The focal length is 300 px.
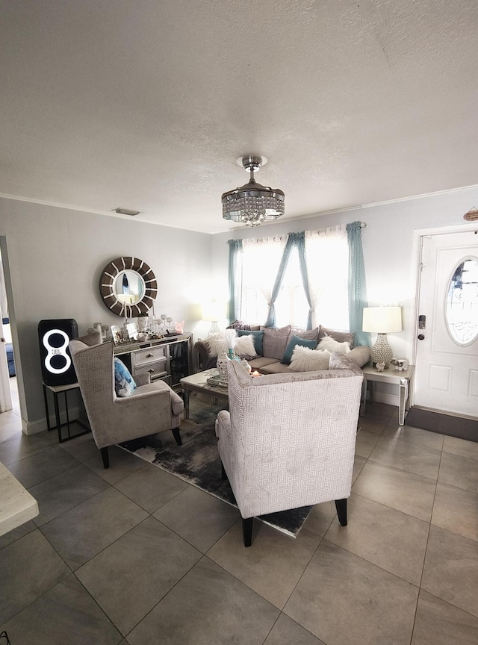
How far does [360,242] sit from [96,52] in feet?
11.3

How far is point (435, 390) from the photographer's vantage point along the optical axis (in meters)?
3.64

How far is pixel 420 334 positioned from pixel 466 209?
1446 millimetres

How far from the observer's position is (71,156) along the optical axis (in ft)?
7.27

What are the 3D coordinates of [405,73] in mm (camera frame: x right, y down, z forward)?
(775, -1156, 1394)

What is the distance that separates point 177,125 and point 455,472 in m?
3.36

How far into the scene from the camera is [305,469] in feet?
5.89

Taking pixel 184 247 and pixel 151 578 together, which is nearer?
pixel 151 578

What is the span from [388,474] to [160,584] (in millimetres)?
1894

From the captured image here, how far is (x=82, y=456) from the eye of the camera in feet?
9.45

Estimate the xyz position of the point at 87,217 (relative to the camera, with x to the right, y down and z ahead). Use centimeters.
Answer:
(-188, -130, 373)

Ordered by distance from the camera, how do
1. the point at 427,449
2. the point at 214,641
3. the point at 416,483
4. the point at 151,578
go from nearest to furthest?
the point at 214,641
the point at 151,578
the point at 416,483
the point at 427,449

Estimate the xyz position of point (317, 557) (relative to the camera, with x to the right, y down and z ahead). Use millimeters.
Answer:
(463, 1381, 1766)

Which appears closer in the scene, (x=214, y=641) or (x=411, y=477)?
(x=214, y=641)

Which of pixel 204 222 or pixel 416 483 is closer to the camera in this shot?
pixel 416 483

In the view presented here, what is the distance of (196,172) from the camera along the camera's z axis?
259 centimetres

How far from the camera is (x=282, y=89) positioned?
4.94 ft

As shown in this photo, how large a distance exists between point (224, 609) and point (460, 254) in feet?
12.5

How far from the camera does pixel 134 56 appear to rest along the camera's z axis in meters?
1.27

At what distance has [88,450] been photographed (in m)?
2.99

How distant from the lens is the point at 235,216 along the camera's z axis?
2.24 m

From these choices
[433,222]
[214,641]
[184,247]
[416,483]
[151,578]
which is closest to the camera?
[214,641]

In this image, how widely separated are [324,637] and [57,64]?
9.21ft
